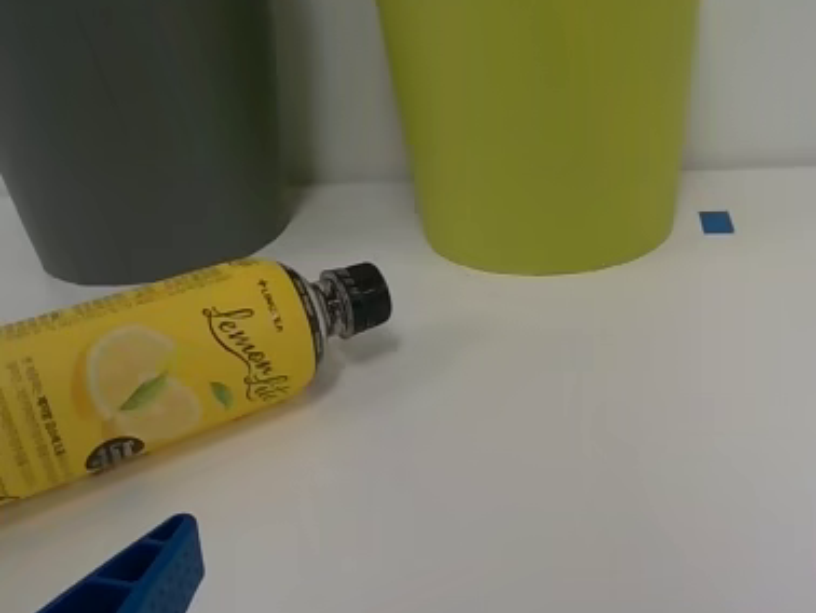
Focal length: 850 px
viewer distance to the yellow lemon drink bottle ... 30.4 centimetres.
